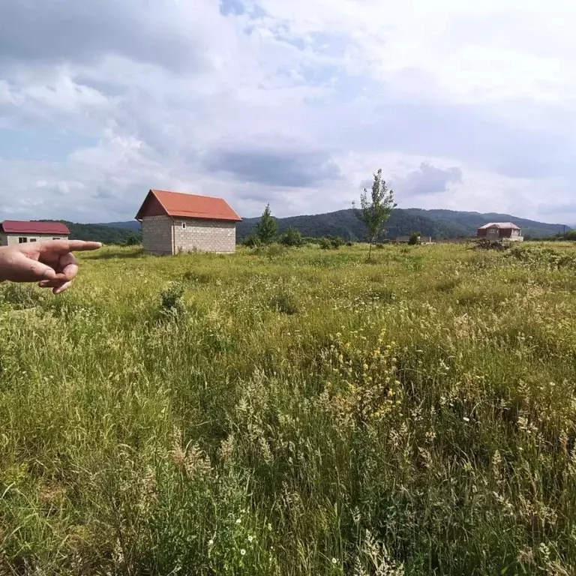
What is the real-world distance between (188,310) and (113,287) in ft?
11.0

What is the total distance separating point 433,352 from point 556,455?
153 cm

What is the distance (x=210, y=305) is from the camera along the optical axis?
6793 mm

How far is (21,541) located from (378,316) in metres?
4.26

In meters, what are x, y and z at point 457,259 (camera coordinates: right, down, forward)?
(7.40, -1.23, 16.67)

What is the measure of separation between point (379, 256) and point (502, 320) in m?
20.1

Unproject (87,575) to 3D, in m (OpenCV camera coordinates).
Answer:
(-0.92, 1.32, 1.74)

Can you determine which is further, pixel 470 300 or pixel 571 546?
pixel 470 300

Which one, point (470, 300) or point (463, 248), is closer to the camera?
point (470, 300)

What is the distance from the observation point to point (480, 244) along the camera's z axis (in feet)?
96.4

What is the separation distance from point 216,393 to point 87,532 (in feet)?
5.24

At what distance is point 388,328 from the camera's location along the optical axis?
177 inches

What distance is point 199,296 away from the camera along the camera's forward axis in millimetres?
7898

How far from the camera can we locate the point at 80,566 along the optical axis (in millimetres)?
1715

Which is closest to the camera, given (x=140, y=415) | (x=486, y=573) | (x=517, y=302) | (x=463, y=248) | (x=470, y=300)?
(x=486, y=573)

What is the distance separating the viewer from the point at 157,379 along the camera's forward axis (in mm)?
3566

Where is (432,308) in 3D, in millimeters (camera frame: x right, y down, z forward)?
(1991, 284, 5254)

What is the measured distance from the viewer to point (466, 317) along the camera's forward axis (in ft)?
14.6

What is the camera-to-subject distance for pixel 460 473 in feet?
7.23

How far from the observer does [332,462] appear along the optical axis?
2.33 m

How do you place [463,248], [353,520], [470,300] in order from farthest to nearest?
[463,248]
[470,300]
[353,520]

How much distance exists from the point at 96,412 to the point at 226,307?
12.9ft

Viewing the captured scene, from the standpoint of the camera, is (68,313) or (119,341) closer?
(119,341)
